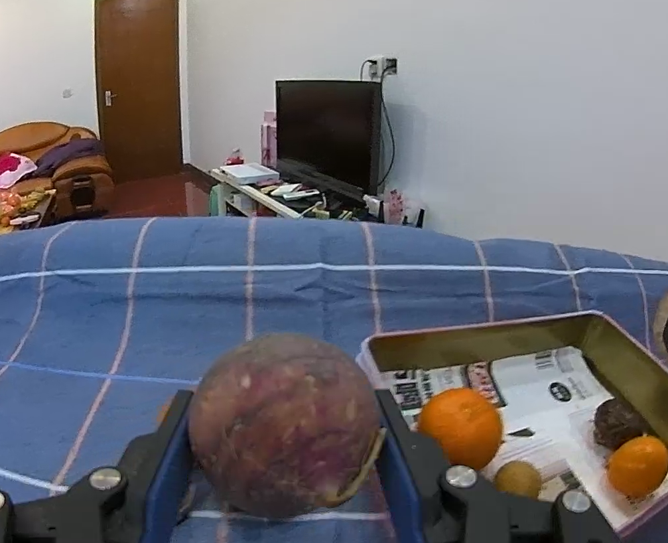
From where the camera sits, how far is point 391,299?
28.9cm

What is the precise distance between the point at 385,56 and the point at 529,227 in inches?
35.52

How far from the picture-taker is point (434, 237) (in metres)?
0.319

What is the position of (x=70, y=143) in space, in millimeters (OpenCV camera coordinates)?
(-2174, -1128, 2780)

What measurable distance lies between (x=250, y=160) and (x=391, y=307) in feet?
8.779

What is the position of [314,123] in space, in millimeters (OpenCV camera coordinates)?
(-78, -668, 1753)

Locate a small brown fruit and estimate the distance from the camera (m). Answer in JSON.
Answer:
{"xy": [519, 478], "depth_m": 0.160}

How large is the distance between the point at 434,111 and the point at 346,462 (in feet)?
4.888

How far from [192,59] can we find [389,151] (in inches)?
117.09

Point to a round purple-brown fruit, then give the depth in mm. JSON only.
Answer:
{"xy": [285, 434], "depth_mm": 80}

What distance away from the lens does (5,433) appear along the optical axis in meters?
0.166

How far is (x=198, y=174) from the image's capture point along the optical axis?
3.837 metres

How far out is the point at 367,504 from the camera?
0.170 meters

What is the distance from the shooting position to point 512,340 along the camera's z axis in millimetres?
253

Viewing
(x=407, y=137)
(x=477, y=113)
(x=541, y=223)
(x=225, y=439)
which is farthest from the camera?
(x=407, y=137)

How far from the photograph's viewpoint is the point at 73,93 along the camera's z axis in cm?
309.3

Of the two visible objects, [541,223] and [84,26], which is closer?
[541,223]

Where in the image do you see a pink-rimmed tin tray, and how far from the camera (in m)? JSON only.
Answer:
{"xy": [627, 348], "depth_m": 0.232}

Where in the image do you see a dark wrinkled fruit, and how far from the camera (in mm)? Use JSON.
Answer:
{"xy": [620, 421], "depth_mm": 186}

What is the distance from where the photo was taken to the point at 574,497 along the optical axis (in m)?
0.065

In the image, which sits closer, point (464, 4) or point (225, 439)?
point (225, 439)
